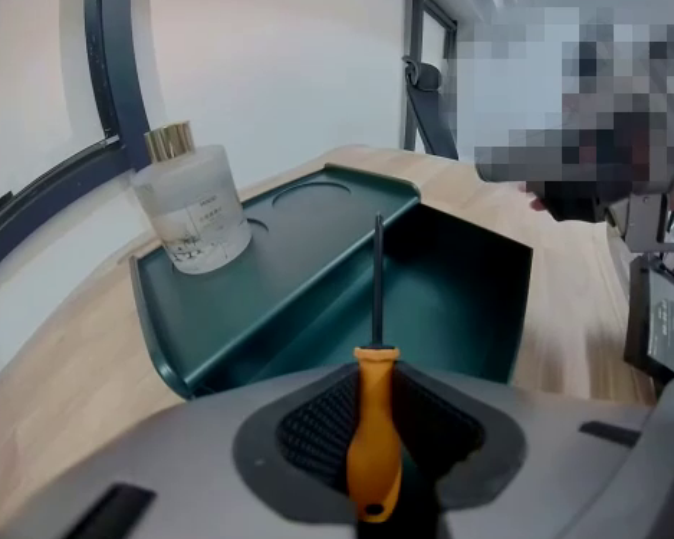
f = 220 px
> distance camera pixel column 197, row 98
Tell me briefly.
The scene depth at pixel column 197, row 98 is 51.5 centimeters.
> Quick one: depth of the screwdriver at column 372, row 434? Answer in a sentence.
The scene depth at the screwdriver at column 372, row 434 is 10.1 centimeters.
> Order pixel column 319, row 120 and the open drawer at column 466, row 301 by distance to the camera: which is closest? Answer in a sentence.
Between pixel column 319, row 120 and the open drawer at column 466, row 301, the one closer to the camera is the open drawer at column 466, row 301.
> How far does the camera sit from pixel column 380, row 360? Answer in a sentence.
Pixel column 380, row 360 appears at a camera distance of 10.7 centimeters.
